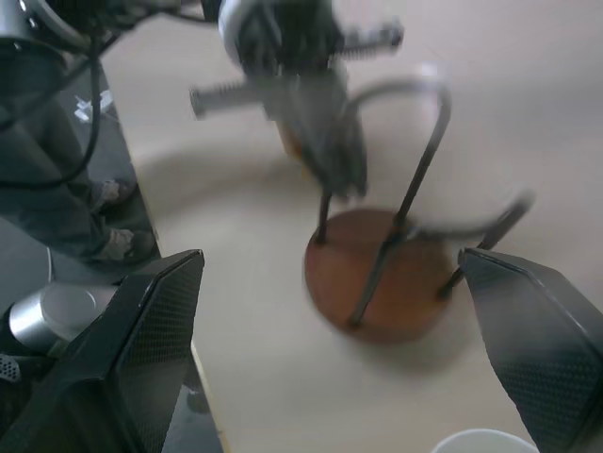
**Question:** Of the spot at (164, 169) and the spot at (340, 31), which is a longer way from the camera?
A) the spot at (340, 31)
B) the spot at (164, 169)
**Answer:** B

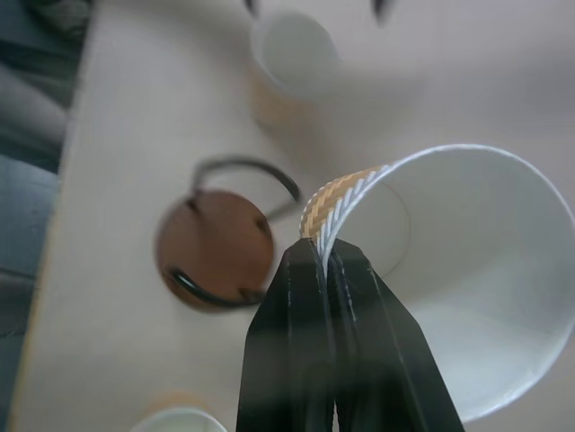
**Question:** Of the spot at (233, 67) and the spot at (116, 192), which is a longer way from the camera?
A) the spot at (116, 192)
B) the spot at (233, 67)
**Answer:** B

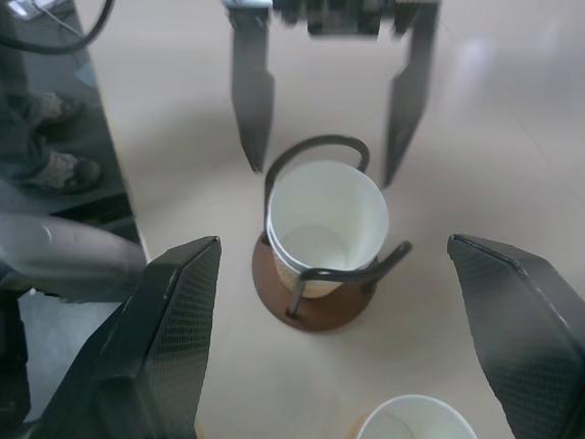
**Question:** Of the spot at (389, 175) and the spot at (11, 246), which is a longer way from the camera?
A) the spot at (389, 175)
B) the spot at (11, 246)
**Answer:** B

